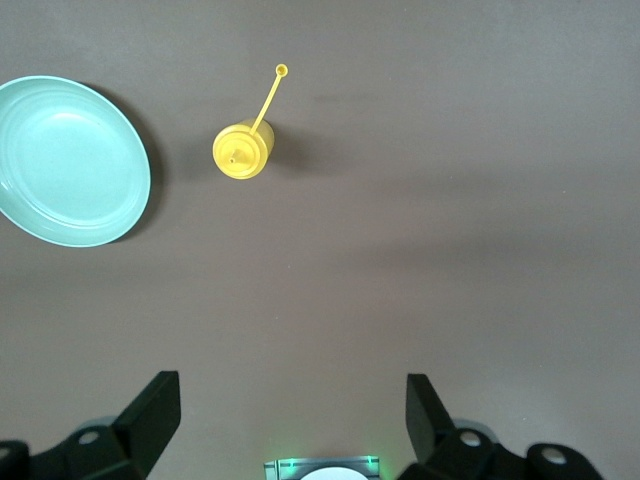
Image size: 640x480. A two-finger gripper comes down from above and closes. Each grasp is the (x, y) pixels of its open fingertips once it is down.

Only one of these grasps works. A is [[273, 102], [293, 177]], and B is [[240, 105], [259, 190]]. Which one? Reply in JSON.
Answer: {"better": "B", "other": "finger_hits_object"}

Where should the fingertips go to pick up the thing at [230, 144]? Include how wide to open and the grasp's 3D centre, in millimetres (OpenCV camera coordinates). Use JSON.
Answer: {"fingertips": [[214, 169], [280, 117]], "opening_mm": 77, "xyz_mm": [-68, -88, 347]}

